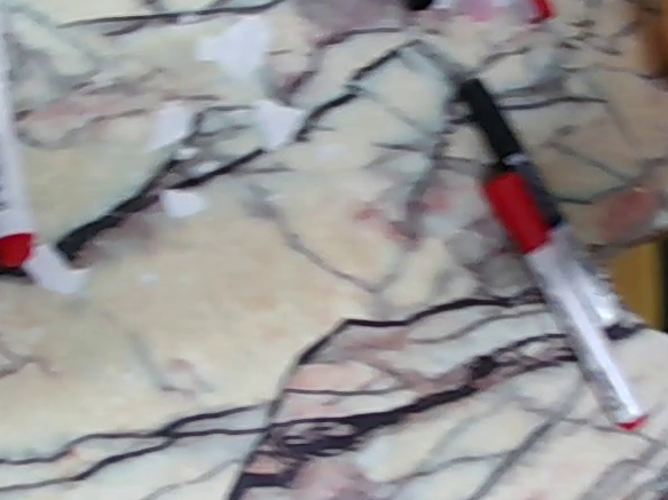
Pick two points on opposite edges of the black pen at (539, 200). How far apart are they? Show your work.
Real size ≈ 14.0 cm
Endpoints: (464, 79), (615, 322)
Size in the image = √((615 − 464)² + (322 − 79)²) = 286 px
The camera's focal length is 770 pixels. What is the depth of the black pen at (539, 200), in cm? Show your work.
Distance from the camera = focal length × real size ÷ size in the image = 770 × 14.0 ÷ 286 = 37.7 cm
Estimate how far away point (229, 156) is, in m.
0.287
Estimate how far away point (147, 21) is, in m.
0.281
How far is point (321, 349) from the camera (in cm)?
28.6
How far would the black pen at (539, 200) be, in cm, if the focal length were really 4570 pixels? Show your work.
Distance from the camera = focal length × real size ÷ size in the image = 4570 × 14.0 ÷ 286 = 223.7 cm
